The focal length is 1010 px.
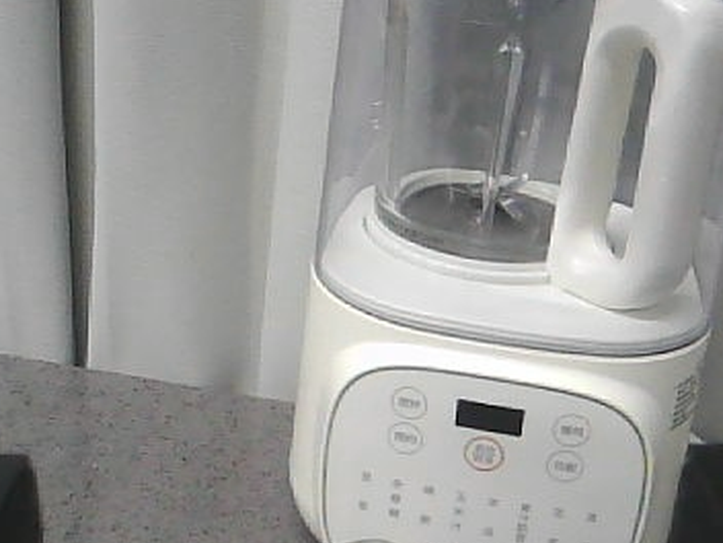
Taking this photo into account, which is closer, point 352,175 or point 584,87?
point 584,87

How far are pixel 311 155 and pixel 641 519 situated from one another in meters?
0.288

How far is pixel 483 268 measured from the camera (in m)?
0.481

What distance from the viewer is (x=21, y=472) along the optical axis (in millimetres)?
101

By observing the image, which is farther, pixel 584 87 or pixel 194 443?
pixel 194 443

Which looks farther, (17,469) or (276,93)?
(276,93)

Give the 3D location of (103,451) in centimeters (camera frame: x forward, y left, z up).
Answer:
(62.8, 15.8, -11.0)

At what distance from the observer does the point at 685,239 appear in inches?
17.63

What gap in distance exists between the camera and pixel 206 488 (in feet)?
1.976

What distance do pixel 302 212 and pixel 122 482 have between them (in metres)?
0.194

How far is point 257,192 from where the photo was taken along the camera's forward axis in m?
0.656

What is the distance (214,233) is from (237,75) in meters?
0.105

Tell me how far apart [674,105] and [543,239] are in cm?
10.3

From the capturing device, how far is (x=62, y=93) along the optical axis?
651mm

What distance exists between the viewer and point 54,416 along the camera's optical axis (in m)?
0.657

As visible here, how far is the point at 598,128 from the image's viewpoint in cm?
45.9

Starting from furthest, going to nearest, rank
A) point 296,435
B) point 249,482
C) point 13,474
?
1. point 249,482
2. point 296,435
3. point 13,474

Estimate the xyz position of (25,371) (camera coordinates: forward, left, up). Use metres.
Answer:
(0.705, 0.231, -0.069)

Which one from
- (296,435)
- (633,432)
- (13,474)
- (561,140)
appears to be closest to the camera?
(13,474)

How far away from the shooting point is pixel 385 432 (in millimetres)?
468

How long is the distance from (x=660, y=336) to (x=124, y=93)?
1.158 feet

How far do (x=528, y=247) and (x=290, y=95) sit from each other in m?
0.195

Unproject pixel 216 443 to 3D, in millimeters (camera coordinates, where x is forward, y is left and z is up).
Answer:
(645, 91, -108)
